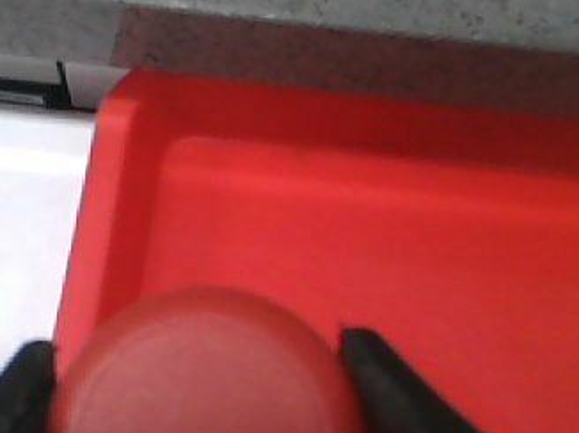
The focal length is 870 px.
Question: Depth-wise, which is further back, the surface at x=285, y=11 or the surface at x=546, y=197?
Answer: the surface at x=546, y=197

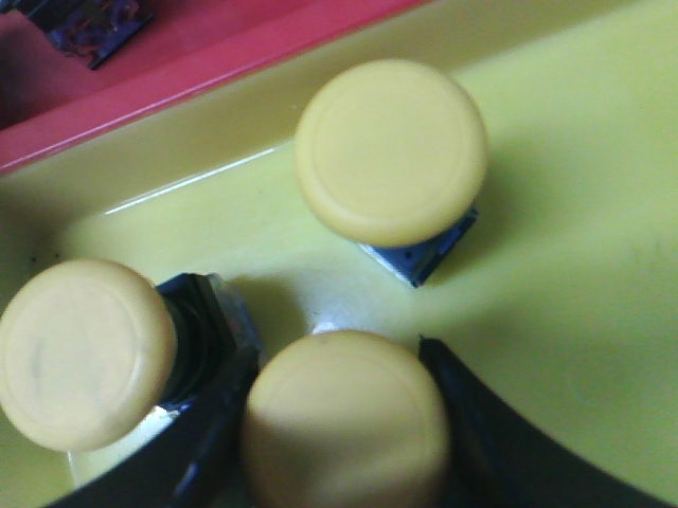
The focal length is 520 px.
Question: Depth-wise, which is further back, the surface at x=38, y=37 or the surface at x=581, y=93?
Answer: the surface at x=38, y=37

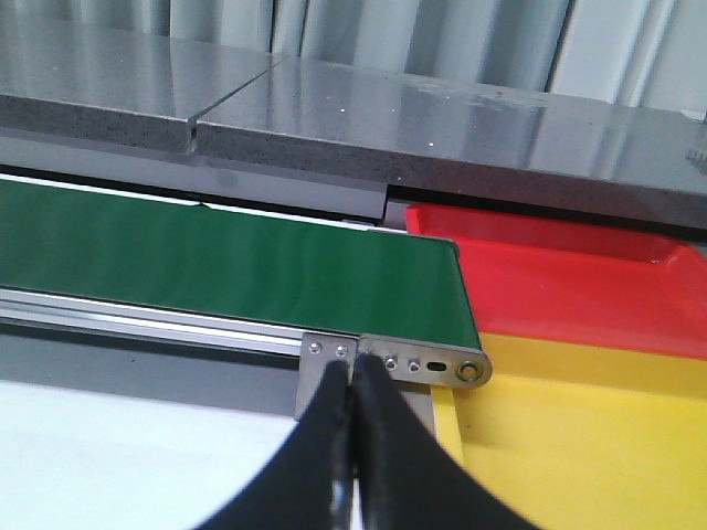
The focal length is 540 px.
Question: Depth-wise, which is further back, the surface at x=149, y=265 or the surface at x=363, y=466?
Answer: the surface at x=149, y=265

